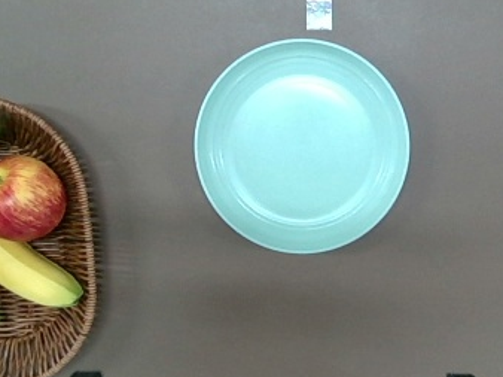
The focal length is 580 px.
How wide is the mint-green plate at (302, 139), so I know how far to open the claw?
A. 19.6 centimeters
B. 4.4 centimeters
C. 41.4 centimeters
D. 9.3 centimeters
A
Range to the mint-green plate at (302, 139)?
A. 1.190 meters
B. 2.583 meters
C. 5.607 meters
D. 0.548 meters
D
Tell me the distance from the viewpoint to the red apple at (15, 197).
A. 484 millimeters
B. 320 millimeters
A
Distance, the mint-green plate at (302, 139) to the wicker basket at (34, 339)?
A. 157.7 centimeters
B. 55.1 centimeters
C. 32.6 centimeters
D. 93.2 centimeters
C
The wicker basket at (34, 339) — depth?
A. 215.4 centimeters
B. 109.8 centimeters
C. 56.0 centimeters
C
